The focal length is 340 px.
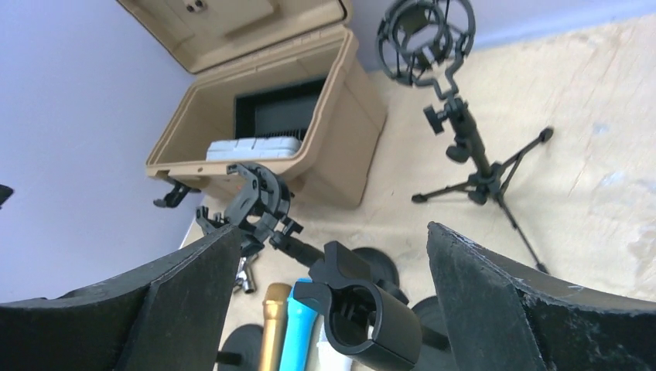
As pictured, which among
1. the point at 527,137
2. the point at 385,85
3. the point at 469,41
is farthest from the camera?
the point at 385,85

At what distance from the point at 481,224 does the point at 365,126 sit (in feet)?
0.764

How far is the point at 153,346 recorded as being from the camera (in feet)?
0.263

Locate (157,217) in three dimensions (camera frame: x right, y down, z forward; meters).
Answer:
(-0.422, 0.065, 0.796)

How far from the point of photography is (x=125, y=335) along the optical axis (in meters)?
0.072

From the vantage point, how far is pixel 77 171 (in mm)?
671

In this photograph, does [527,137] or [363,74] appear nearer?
[527,137]

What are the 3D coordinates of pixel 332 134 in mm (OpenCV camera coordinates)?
(-3, -77, 467)

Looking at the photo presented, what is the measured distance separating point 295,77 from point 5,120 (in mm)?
517

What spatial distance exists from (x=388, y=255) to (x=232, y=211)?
0.229 metres

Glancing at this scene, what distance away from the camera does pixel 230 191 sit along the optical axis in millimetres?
665

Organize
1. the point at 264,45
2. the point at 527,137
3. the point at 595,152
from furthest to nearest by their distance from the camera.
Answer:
the point at 264,45
the point at 527,137
the point at 595,152

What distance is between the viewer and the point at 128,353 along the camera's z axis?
0.234 feet

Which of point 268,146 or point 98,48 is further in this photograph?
point 98,48

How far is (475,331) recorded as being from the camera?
0.324 ft

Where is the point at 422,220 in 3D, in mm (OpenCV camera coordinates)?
(125, 43, 475)

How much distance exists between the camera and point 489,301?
0.090 meters

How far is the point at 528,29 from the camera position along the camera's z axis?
1.733ft

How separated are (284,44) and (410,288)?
0.440 metres

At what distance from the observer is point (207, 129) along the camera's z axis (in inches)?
29.83

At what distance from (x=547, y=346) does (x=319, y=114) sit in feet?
1.287

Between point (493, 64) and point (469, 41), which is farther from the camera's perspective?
point (493, 64)

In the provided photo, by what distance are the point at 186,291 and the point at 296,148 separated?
406 millimetres
